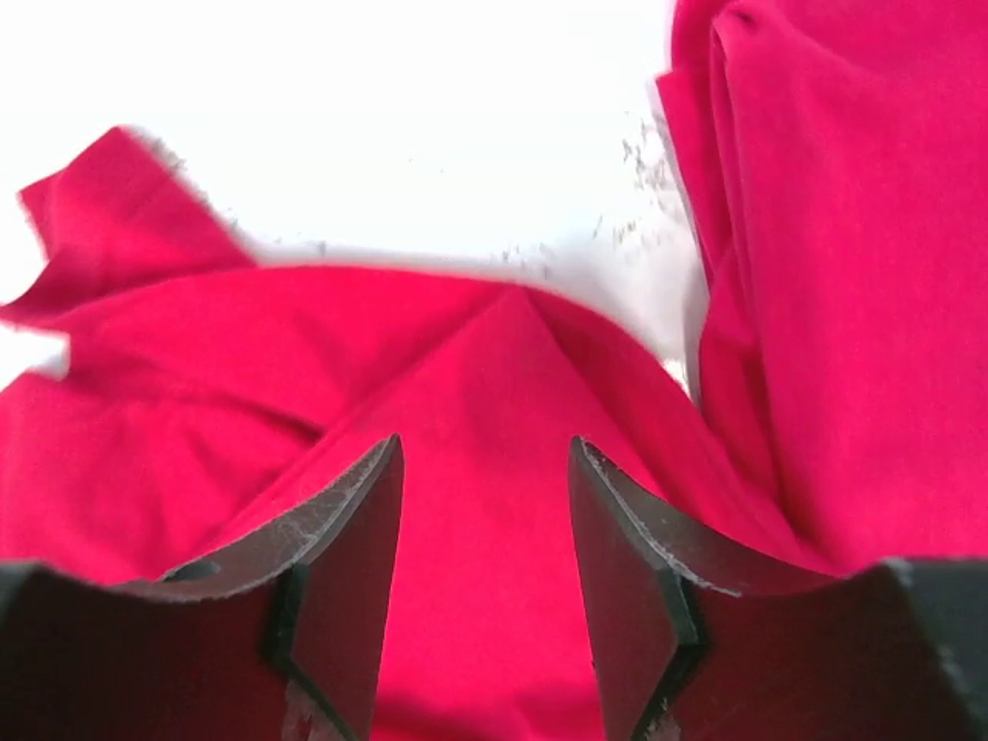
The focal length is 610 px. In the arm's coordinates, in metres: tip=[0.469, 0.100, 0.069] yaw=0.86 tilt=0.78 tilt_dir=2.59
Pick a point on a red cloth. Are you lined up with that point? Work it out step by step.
Red cloth: at (828, 122)
Going straight down, the gripper lands at: (504, 425)
Gap right in the image ≈ 0.077 m
Gap up in the image ≈ 0.077 m
Image right, in the arm's axes = (cos(yaw), sin(yaw)) = (cos(0.86), sin(0.86)) = (0.652, 0.758)
Image up, in the arm's axes = (-sin(yaw), cos(yaw)) = (-0.758, 0.652)
Move = gap right × image right + gap up × image up = 0.077 × (0.652, 0.758) + 0.077 × (-0.758, 0.652) = (-0.008, 0.109) m
Target = tip + move = (0.469, 0.100) + (-0.008, 0.109) = (0.461, 0.209) m
Length of the move = √((-0.008)² + 0.109²) = 0.109 m
Lined up (within 0.02 m)? 0.109 ≥ 0.02, so no
